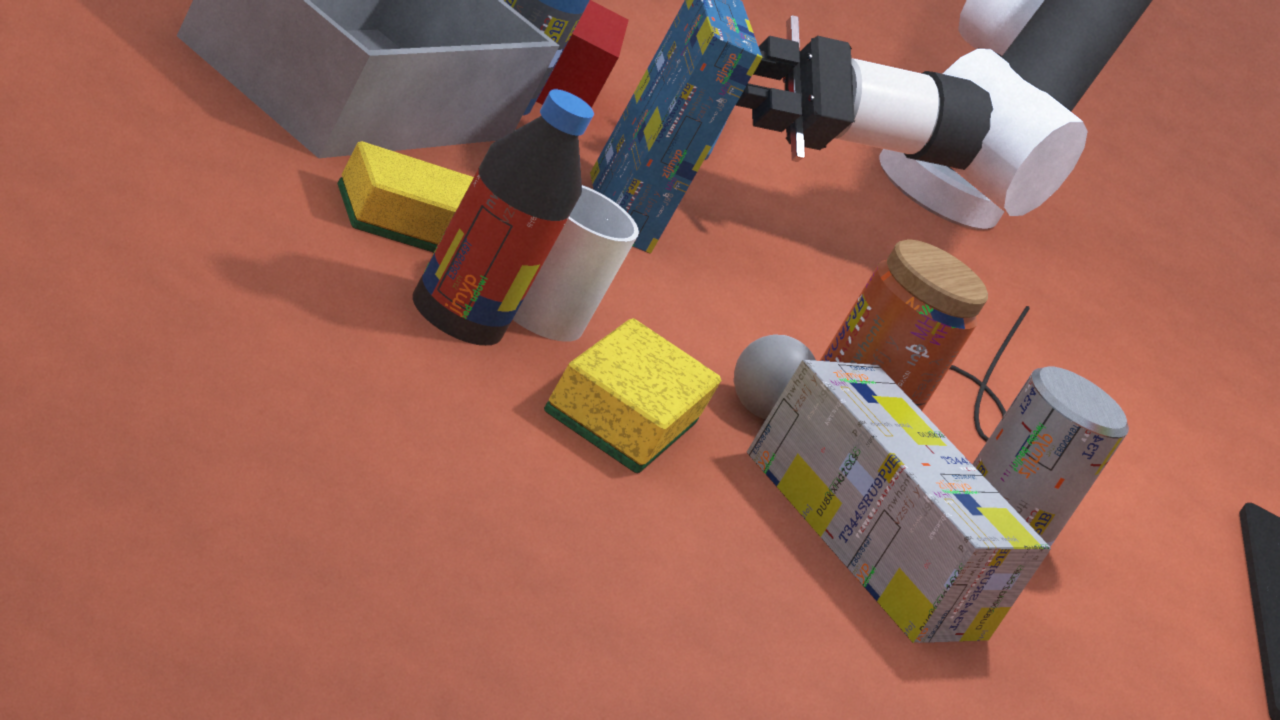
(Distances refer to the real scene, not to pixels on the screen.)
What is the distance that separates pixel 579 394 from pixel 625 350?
61 millimetres

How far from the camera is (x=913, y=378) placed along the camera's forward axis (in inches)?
70.72

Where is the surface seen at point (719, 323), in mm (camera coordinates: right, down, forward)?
(55, -25, 1911)

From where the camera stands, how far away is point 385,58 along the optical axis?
180.4 centimetres

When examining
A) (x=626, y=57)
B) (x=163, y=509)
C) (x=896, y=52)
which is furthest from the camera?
(x=896, y=52)

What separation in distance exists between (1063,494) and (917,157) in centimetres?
35.4

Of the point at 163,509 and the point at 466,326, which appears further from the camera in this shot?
the point at 466,326

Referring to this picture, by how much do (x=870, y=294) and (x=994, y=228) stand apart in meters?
0.58

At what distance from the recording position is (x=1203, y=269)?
8.325ft

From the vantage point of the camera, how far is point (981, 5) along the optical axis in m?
2.27

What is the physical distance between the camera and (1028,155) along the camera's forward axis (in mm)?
2028

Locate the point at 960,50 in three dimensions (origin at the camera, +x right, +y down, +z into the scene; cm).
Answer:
(32.1, -31.0, 275.0)

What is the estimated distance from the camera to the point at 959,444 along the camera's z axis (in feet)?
6.35

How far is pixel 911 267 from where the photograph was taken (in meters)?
1.78

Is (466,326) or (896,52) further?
(896,52)

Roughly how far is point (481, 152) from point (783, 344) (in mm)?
300

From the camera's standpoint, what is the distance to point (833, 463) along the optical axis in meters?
1.71
